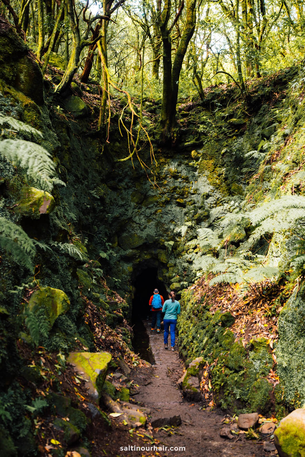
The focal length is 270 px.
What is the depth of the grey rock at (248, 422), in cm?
347.3
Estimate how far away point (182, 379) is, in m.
5.281
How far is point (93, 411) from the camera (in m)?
2.908
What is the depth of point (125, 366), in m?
5.266
